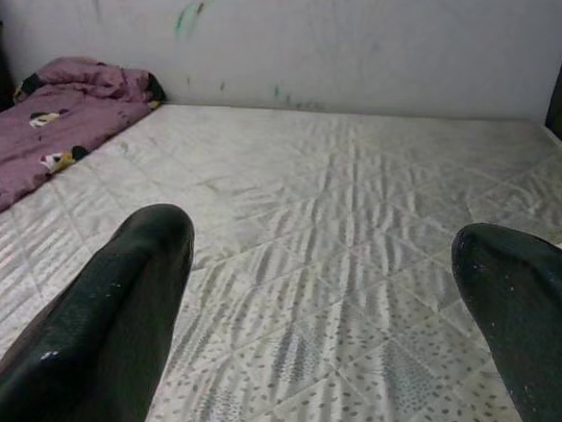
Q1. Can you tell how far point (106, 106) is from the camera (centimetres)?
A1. 132.3 centimetres

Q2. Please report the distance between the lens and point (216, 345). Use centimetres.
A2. 57.8 centimetres

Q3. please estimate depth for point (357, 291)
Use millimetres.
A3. 659 millimetres

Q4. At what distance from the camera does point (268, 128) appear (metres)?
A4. 1.245 metres

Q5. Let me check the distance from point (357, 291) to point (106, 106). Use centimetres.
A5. 103.6 centimetres

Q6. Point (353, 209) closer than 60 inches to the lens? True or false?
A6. true

